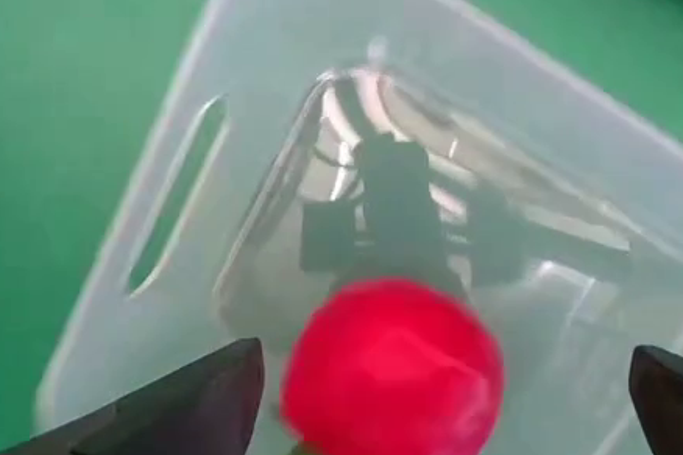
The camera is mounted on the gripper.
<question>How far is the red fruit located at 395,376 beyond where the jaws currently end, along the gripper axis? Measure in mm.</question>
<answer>22 mm</answer>
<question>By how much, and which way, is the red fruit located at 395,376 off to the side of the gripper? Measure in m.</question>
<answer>0.013 m to the left</answer>
